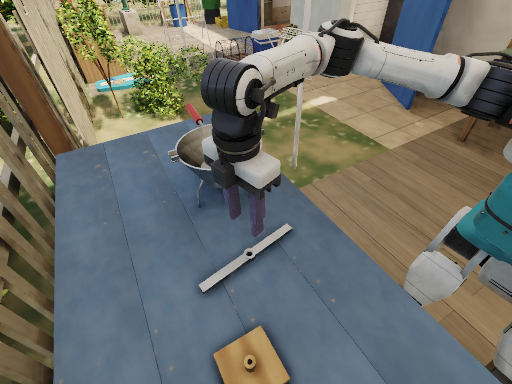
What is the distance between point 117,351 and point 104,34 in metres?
2.846

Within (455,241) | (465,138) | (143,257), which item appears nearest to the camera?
(143,257)

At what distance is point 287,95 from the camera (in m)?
3.164

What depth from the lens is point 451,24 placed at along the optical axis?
2.560 m

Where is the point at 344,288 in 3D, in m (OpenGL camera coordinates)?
(0.173, -0.189, -0.515)

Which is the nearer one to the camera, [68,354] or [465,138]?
[68,354]

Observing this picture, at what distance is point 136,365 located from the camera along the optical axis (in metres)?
0.429

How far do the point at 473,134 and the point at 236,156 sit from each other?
9.495 feet

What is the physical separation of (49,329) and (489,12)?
152.90 inches

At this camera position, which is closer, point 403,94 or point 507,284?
point 507,284

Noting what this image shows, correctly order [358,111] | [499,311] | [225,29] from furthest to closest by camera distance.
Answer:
[225,29] → [358,111] → [499,311]

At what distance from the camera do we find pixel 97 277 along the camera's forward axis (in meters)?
0.548

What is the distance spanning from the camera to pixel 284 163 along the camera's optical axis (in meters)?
2.162

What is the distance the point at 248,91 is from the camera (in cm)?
29.9

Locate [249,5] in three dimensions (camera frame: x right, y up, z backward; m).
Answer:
(-0.129, 3.692, -5.211)

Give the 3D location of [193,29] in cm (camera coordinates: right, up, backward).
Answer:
(-143.1, 372.1, -602.7)

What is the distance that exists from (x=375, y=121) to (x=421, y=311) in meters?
2.500

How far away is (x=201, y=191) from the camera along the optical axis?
73.6cm

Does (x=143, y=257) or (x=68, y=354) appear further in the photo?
(x=143, y=257)

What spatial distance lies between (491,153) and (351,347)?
2.554 metres

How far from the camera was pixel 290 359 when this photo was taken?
0.428 m

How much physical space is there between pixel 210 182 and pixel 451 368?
1.886 feet

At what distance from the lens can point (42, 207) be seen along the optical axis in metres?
0.696
